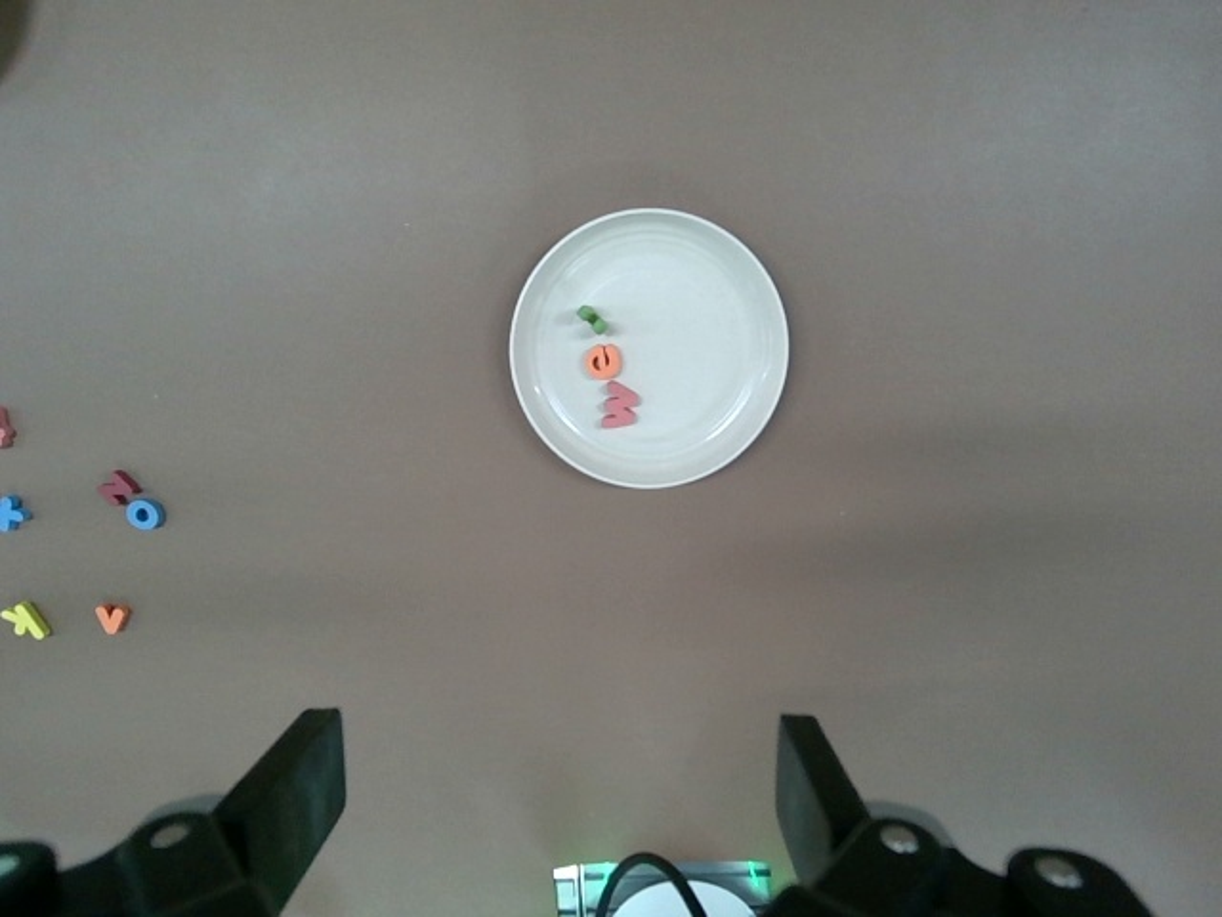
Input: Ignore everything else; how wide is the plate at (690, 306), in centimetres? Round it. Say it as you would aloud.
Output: twenty centimetres
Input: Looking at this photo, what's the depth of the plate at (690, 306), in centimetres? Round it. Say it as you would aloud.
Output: fifty-three centimetres
